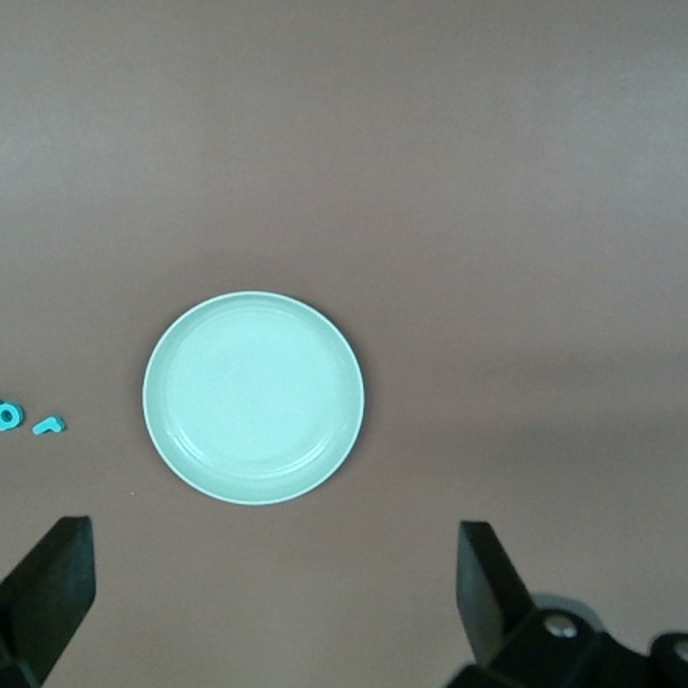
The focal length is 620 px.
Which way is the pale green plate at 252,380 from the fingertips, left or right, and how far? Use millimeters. left: 50 millimeters
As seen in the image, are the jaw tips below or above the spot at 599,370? below
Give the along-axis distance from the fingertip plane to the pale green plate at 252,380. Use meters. roughly 0.405 meters
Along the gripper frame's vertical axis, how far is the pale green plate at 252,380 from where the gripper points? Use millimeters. down: 52 millimeters
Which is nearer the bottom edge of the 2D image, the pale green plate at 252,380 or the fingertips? the fingertips
